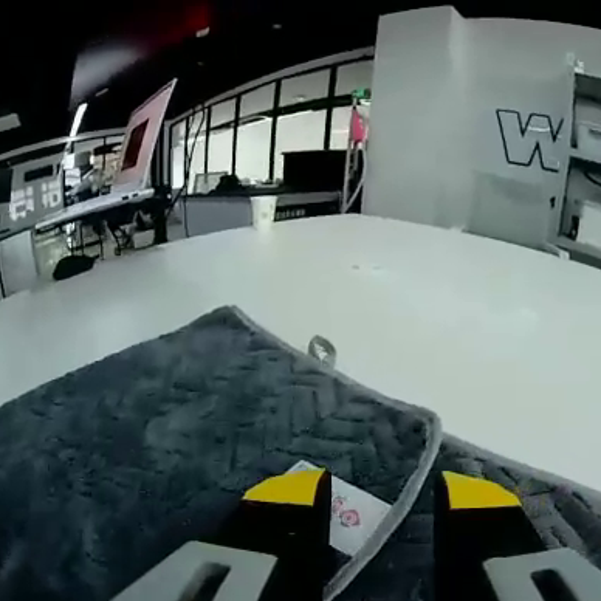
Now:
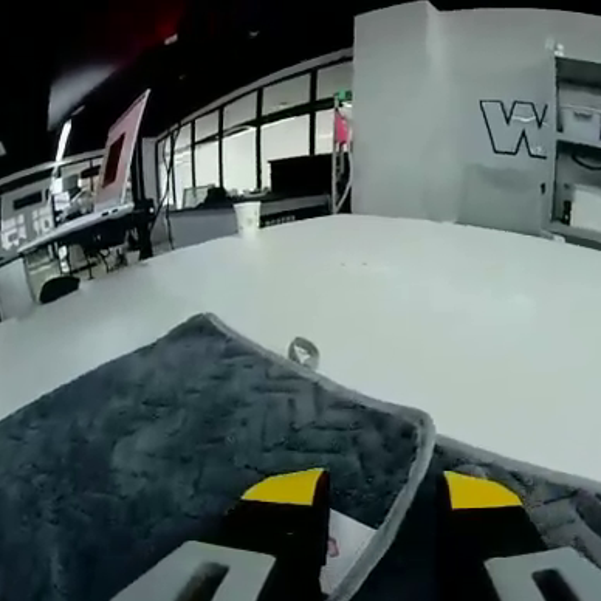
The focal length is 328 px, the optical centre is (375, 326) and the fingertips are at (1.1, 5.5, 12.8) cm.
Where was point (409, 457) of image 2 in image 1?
[419, 448]
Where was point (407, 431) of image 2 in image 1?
[417, 426]
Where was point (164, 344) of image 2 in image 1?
[190, 332]
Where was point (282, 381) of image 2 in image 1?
[304, 375]
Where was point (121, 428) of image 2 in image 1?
[152, 408]
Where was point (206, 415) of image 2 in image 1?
[237, 402]
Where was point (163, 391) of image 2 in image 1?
[191, 376]
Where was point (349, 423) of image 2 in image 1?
[366, 416]
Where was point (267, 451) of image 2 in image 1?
[295, 436]
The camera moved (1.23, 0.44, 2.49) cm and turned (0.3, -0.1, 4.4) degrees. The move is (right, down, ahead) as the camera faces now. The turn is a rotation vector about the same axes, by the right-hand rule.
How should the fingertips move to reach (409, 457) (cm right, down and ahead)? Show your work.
Match in image 1: (419, 448)
Lens distortion: small
Without the rotation = (419, 448) rotated by (-0.3, 0.1, -4.4) degrees = (429, 446)
Parallax in x = 429 − 409 = 20 px
Pixels from centre = 429 − 375 = 54 px
Depth = (focal length × move right − pixels from centre × move ahead) / parallax = (328 × 1.23 − 54 × 2.49) / 20 = (403.44 − 134.46) / 20 = 268.98 / 20 = 13.4 cm
Right of the camera ≈ 1.5 cm
Down from the camera ≈ 5.7 cm
From the fingertips = (right, down, depth) − fingertips = (1.5, 5.7, 13.4) − (1.1, 5.5, 12.8) = (0.4, 0.2, 0.6) cm
Would closing now pinch that exact spot? maybe
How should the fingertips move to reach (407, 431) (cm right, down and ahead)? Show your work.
Match in image 1: (417, 426)
Lens distortion: small
Without the rotation = (417, 426) rotated by (-0.3, 0.1, -4.4) degrees = (425, 424)
Parallax in x = 425 − 407 = 18 px
Pixels from centre = 425 − 375 = 50 px
Depth = (focal length × move right − pixels from centre × move ahead) / parallax = (328 × 1.23 − 50 × 2.49) / 18 = (403.44 − 124.5) / 18 = 278.94 / 18 = 15.5 cm
Right of the camera ≈ 1.6 cm
Down from the camera ≈ 5.1 cm
From the fingertips = (right, down, depth) − fingertips = (1.6, 5.1, 15.5) − (1.1, 5.5, 12.8) = (0.5, -0.4, 2.7) cm
Would closing now pinch that exact spot? no
